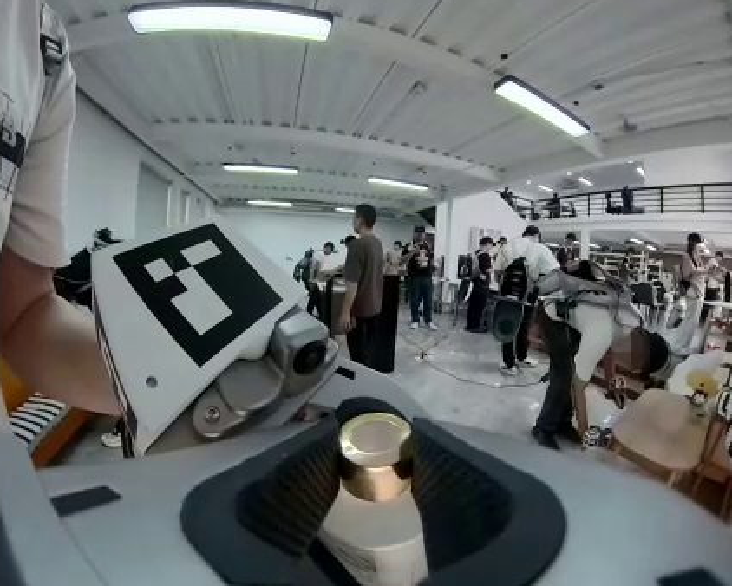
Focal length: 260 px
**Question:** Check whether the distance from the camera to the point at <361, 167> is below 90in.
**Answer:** no

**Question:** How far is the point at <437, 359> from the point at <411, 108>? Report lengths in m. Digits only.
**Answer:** 2.969

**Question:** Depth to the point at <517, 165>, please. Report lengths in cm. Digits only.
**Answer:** 360.9

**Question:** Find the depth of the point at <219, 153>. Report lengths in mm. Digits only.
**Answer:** 3791

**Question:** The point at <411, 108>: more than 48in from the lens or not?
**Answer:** yes

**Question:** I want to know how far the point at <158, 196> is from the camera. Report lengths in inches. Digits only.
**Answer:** 152.1

